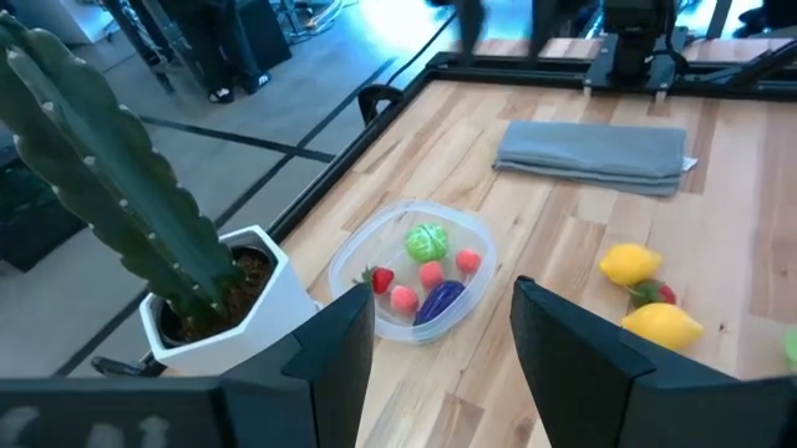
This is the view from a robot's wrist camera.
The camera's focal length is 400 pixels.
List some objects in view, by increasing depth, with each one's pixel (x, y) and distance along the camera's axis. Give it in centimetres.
green cactus: [69, 126]; 22.3 cm
yellow toy lemon: [666, 325]; 34.8 cm
white plant pot: [284, 304]; 36.3 cm
red toy strawberry: [646, 291]; 38.2 cm
yellow toy lemon: [629, 264]; 39.8 cm
purple toy eggplant: [441, 296]; 42.2 cm
pink toy peach: [404, 300]; 44.5 cm
pink toy peach: [431, 274]; 45.5 cm
pink toy peach: [467, 260]; 45.9 cm
green toy cabbage: [426, 243]; 46.5 cm
folded gray towel: [645, 161]; 51.9 cm
clear plastic bowl: [380, 242]; 53.5 cm

